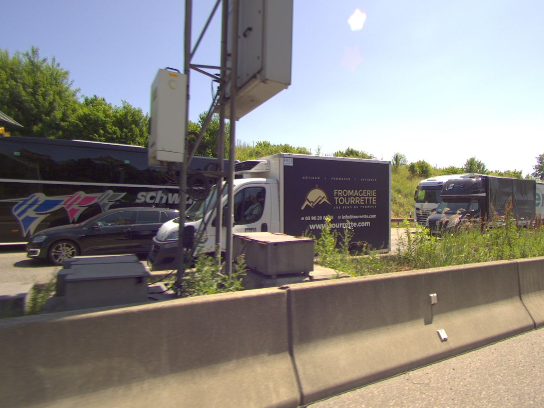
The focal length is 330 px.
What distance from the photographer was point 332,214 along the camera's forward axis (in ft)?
24.1

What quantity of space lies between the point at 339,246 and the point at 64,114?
2731cm

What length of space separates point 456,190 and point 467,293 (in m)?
15.4

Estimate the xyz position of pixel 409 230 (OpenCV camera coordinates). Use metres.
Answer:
(2.39, 0.43, 5.63)

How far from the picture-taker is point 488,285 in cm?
393

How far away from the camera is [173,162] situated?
3158 mm

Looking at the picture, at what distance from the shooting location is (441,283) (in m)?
3.57

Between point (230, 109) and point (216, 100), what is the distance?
30 cm

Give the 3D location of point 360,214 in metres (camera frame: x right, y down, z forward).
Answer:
(2.09, 0.25, 7.70)

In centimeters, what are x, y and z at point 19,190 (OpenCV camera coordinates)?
(-806, -40, 1133)

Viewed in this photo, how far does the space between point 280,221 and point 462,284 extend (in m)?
3.73

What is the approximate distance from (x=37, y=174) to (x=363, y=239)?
35.1ft

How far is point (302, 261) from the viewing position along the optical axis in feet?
10.7

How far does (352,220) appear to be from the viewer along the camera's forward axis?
763 centimetres

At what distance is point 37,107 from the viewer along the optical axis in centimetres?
2362

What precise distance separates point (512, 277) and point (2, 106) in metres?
28.3

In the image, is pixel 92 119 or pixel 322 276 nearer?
pixel 322 276

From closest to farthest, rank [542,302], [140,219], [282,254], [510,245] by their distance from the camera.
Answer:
[282,254]
[542,302]
[510,245]
[140,219]

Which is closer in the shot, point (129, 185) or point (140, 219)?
point (140, 219)

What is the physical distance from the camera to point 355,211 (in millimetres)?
7563

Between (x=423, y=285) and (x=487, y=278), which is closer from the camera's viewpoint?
(x=423, y=285)

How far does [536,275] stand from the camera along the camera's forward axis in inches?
177

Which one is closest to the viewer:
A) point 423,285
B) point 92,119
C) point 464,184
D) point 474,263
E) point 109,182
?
point 423,285
